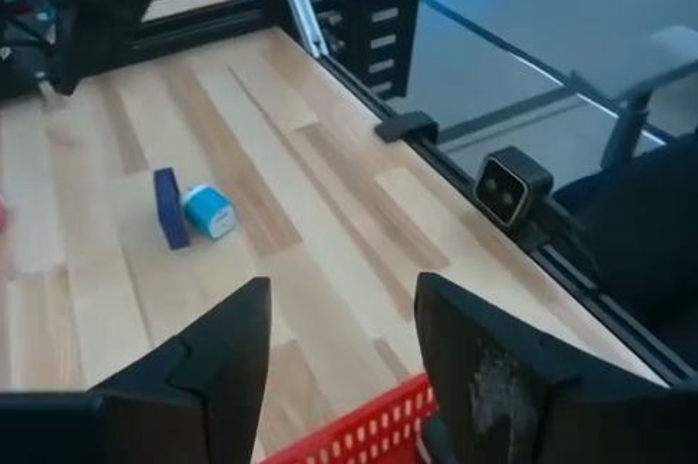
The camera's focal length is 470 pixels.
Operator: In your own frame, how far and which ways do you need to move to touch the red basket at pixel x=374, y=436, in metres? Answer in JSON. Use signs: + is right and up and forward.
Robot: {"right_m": 0.025, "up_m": -0.132, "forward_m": 0.085}
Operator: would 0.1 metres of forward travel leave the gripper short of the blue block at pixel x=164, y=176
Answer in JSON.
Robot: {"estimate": true}
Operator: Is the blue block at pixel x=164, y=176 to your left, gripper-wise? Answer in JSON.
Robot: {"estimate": true}
